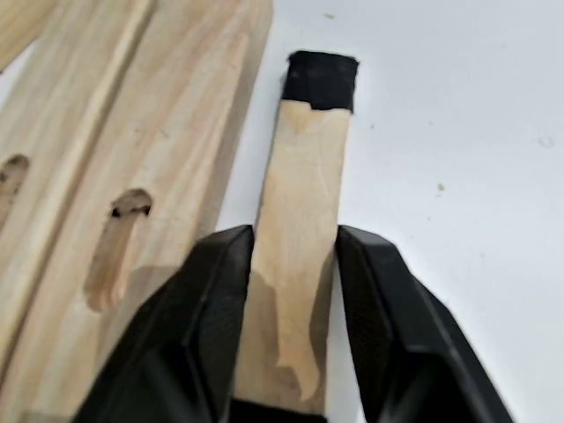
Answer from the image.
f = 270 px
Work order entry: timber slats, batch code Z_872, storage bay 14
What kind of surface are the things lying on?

They are on a plain white surface with a few small specks on it.

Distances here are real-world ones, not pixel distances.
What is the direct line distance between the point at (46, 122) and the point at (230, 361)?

They're about 12.1 centimetres apart.

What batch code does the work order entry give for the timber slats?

Z_872

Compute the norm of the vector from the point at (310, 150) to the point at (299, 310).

Roughly 6.2 centimetres.

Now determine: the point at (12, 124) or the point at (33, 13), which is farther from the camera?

That's the point at (33, 13).

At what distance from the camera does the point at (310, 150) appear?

It's roughly 10.8 centimetres from the lens.

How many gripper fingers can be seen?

Two

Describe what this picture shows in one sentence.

A black two-fingered gripper is positioned around a narrow strip of light wood with black ends, next to larger pieces of wood with slots cut in them.

